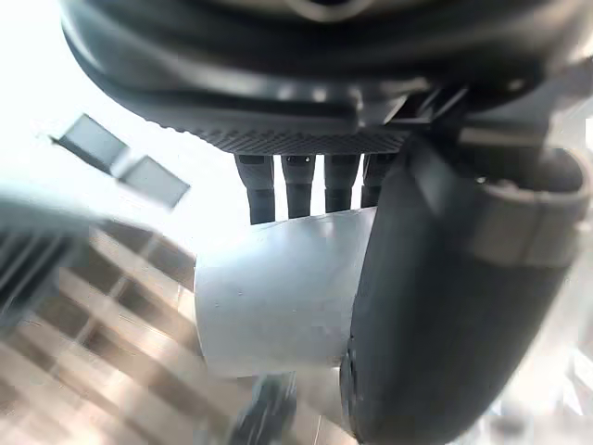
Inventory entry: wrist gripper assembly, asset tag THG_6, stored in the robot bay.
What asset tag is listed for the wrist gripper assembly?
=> THG_6
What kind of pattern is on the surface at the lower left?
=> It has blurry brown and beige stripes crossed by thin pale lines.
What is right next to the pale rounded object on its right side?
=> A thick, dark grey gripper part is right next to it.
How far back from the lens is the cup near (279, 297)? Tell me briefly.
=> Estimated at 3.7in.
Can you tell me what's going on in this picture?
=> A close-up view shows dark gripper parts around a pale, rounded object, with a bright, blurry background and a striped brown and beige area below.
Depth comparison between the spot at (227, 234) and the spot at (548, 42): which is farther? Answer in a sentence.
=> The more distant is the spot at (227, 234).
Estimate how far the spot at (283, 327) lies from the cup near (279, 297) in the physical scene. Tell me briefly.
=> Looks like 0.4in.
